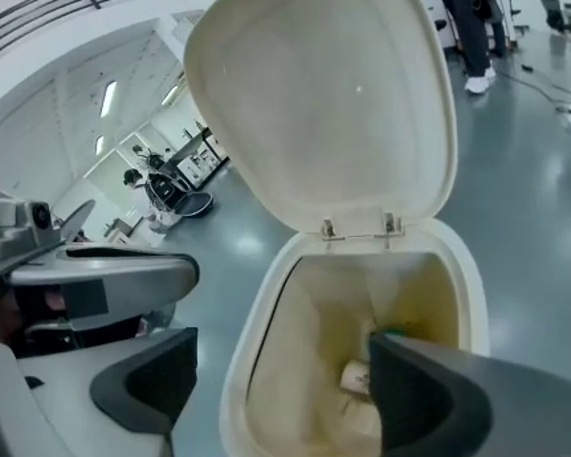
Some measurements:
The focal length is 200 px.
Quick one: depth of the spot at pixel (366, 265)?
Depth: 22 centimetres.

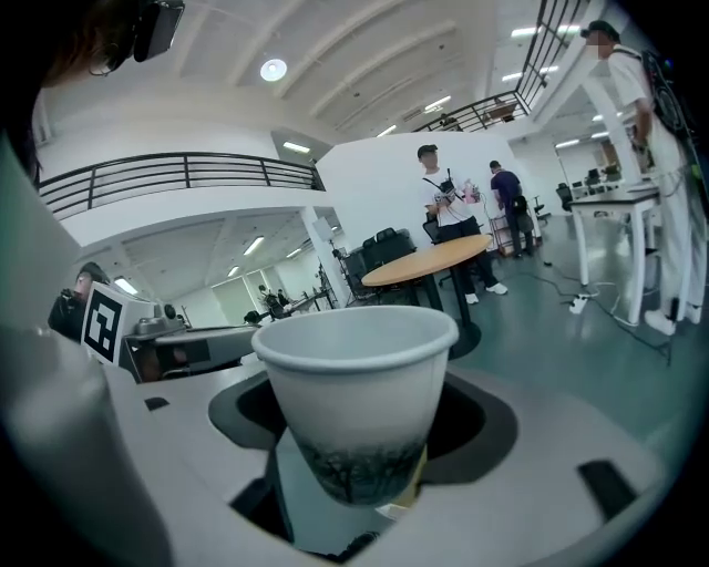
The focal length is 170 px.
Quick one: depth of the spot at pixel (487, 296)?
Depth: 156 centimetres.

